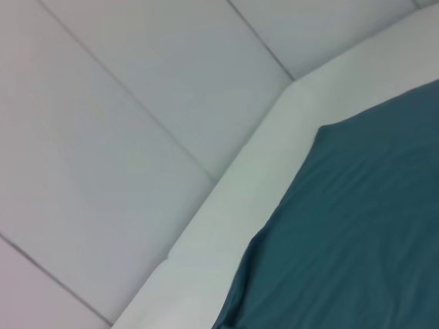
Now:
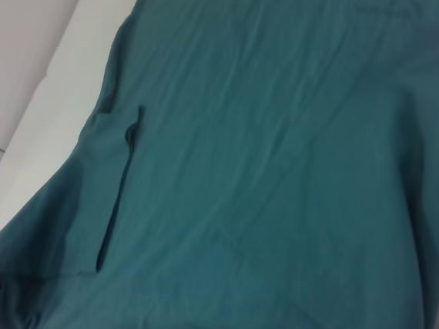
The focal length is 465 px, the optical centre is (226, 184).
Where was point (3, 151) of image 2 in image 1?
[111, 325]
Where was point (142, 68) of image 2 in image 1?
[273, 285]
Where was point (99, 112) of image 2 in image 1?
[224, 323]
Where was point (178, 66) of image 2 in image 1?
[316, 298]
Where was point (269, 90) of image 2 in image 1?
out of view
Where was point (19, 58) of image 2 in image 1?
[148, 238]
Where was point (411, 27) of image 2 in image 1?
out of view
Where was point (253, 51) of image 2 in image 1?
[411, 312]
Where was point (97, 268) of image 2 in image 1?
out of view
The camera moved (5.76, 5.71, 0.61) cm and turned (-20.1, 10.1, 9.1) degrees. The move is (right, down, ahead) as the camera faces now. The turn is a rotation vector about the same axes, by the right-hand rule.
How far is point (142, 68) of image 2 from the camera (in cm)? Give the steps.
Same point in image 1: (273, 285)
Lens distortion: small
Corrected for the turn = (273, 285) rotated by (20.1, -10.1, -9.1) degrees = (192, 118)
Disparity in x = 192 − 142 = 50 px
Pixels from centre = 192 − 226 = -34 px
Depth = (focal length × move right − pixels from centre × move ahead) / disparity = (465 × 5.76 − (-34) × 0.61) / 50 = (2678.4 − (-20.74)) / 50 = 2699.14 / 50 = 54.0 cm
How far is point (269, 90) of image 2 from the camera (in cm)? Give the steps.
Same point in image 1: out of view, so can't triangulate
Estimated depth ≈ 35.2 cm
